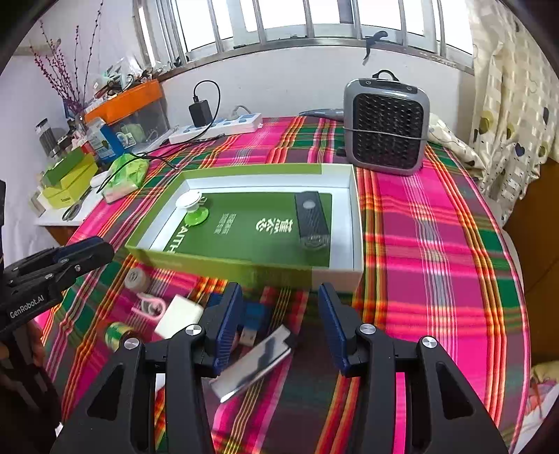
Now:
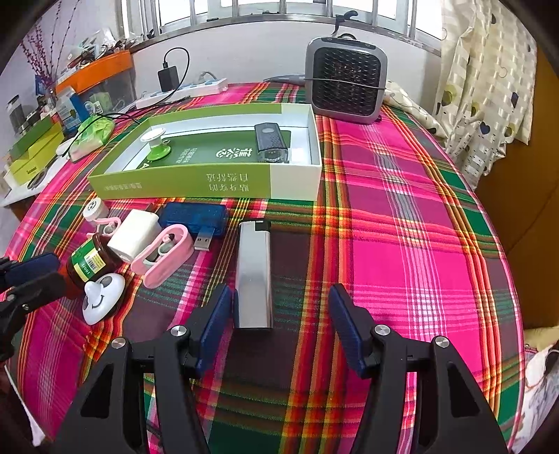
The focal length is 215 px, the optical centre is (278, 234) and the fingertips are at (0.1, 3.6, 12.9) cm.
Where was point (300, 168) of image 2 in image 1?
[342, 274]
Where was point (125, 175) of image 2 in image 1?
[166, 255]
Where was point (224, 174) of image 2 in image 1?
[266, 271]
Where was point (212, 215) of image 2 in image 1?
[256, 315]
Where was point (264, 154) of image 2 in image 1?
[306, 240]
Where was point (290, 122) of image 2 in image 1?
[331, 183]
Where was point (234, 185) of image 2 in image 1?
[276, 280]
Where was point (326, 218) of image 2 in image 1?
[363, 314]
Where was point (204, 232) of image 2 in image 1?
[248, 329]
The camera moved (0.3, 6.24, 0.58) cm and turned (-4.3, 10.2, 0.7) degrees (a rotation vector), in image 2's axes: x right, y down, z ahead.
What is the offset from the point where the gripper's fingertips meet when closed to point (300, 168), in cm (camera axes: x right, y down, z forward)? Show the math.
In image 1: (342, 274)
Lens distortion: small
Corrected for the turn = (342, 274) rotated by (4.3, -10.2, -0.7) degrees = (302, 256)
Parallax in y = 256 - 168 = 88 px
Pixels from centre = 256 - 234 = 22 px
Depth = (focal length * move down - pixels from centre * move ahead) / parallax = (215 * 6.24 - 22 * 0.58) / 88 = (1341.6 - 12.76) / 88 = 1328.84 / 88 = 15.1 cm
Right of the camera: about 1.6 cm
Down from the camera: about -4.8 cm
From the fingertips = (right, down, depth) - fingertips = (1.6, -4.8, 15.1) - (0.1, 3.6, 12.9) = (1.5, -8.4, 2.2) cm
If I closed now, would that point be between the fingertips? no
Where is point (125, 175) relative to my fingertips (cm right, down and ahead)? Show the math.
In image 1: (166, 255)
Lens distortion: too large to triangulate
Depth by eye: about 15.5 cm
Right of the camera: about -14.0 cm
Down from the camera: about -5.4 cm
From the fingertips = (right, down, depth) - fingertips = (-14.0, -5.4, 15.5) - (0.1, 3.6, 12.9) = (-14.1, -9.0, 2.6) cm
If I closed now, would that point be between the fingertips? no
